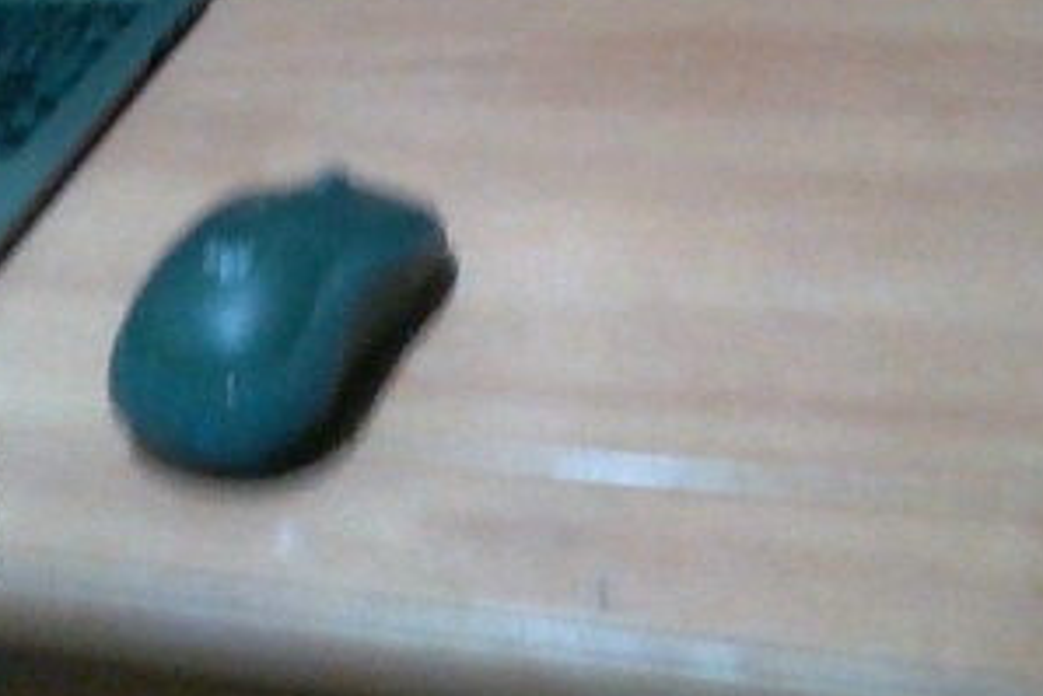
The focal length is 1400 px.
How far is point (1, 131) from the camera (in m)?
0.422
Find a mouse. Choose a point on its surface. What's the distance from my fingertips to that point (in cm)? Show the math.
Where the fingertips would meet: pixel (536, 472), depth ≈ 10.0 cm
Mouse: pixel (260, 344), depth ≈ 29.4 cm
Forward = object depth - fingertip depth = 29.4 - 10.0 = 19.4 cm
Right of the fingertips ≈ -4.3 cm
Down from the fingertips ≈ 1.6 cm
Distance = √(forward² + right² + down²) = √(19.4² + (-4.3)² + 1.6²) = 19.9 cm
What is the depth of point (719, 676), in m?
0.247
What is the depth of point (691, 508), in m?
0.276
